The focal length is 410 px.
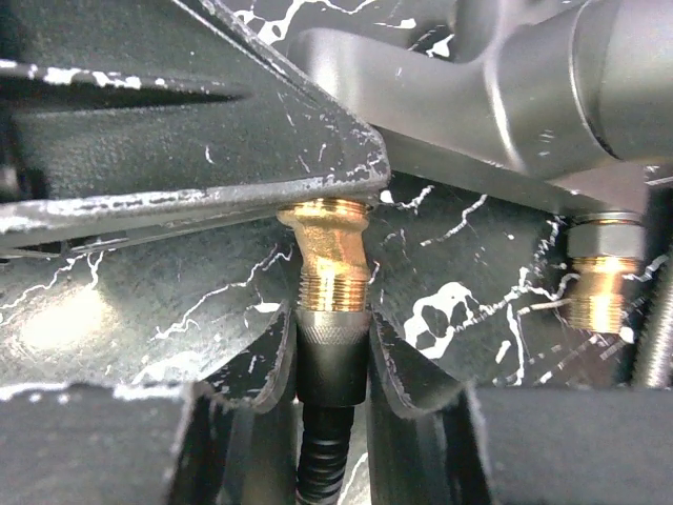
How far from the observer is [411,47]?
0.672ft

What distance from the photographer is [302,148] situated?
9.0 cm

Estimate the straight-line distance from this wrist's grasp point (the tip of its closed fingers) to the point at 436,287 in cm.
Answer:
6.5

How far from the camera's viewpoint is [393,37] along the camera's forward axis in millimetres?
204

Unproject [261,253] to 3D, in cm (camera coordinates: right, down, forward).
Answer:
(-3.6, -0.2, 18.7)

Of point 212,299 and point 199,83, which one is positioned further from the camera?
point 212,299

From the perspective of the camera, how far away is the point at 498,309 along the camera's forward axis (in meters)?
0.195

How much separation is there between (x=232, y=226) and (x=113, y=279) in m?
0.057

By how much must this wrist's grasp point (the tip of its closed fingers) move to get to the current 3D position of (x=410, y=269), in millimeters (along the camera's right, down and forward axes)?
(35, -13, 44)

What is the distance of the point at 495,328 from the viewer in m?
0.194

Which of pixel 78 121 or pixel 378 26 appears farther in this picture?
pixel 378 26

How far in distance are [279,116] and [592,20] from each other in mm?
84

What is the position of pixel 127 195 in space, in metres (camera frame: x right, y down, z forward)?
(-0.036, -0.010, 0.068)

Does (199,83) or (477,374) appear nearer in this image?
(199,83)

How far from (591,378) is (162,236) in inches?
7.85

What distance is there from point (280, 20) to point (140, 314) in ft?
0.503

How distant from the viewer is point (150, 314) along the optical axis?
7.09 inches

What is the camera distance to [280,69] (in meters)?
0.088

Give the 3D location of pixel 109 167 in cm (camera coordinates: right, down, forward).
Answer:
(-4.2, -1.6, 7.5)

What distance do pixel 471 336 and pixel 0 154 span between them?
180 millimetres

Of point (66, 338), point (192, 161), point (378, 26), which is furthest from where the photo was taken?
point (378, 26)

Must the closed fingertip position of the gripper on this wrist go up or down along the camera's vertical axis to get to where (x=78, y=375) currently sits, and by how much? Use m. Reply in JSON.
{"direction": "down", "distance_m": 0.031}

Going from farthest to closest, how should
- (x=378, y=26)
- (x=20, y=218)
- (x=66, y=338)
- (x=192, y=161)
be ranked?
(x=378, y=26) → (x=66, y=338) → (x=192, y=161) → (x=20, y=218)

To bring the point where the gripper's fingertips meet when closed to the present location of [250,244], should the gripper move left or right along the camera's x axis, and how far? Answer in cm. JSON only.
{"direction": "left", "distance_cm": 3.9}

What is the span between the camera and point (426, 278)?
19.3cm

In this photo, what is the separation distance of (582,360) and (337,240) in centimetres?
15.7

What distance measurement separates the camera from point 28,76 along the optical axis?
0.205ft
